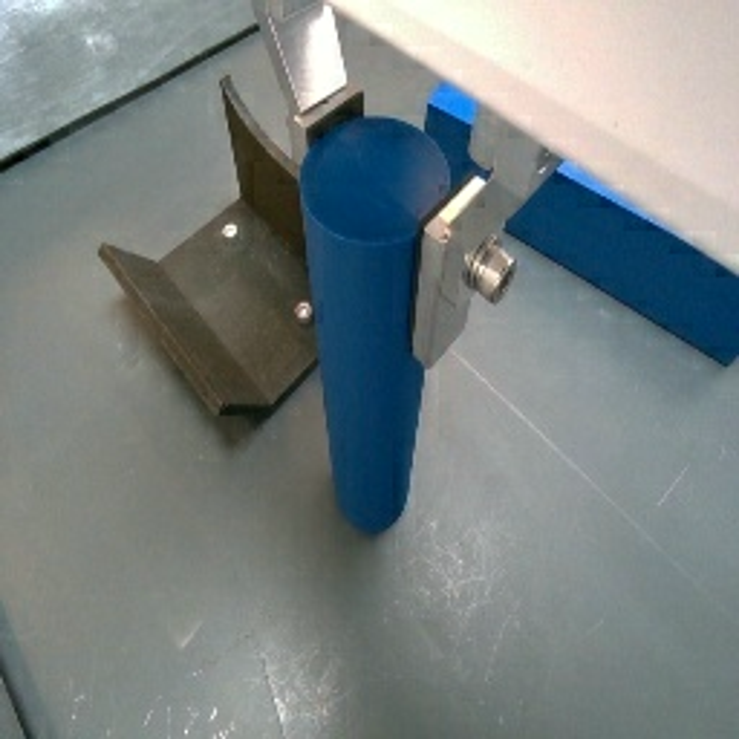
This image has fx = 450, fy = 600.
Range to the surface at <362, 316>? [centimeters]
about 12.5cm
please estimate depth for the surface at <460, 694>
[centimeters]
about 20.0cm
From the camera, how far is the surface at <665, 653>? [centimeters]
about 20.8cm
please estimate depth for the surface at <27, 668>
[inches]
about 8.0in
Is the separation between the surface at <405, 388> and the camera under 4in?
nope
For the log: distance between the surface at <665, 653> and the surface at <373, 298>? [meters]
about 0.200m
